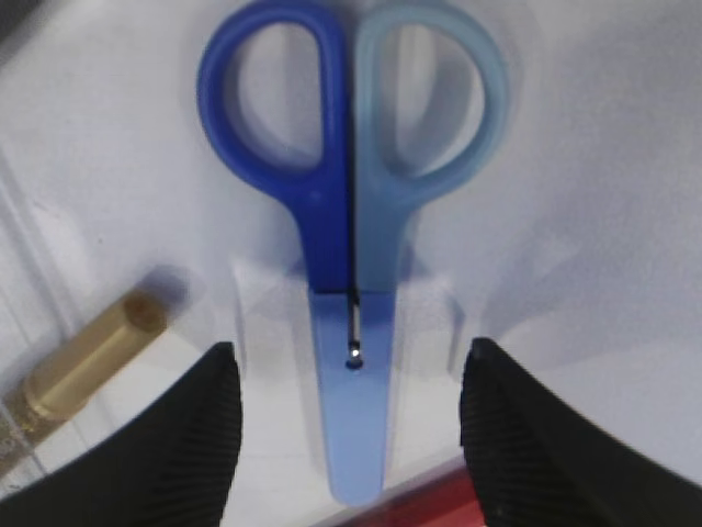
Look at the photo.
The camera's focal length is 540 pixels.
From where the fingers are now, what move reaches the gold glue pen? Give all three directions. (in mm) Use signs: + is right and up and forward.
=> -63, -4, -6
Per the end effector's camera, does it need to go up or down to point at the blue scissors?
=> up
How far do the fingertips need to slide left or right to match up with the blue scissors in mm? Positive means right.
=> 1
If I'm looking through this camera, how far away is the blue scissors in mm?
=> 104
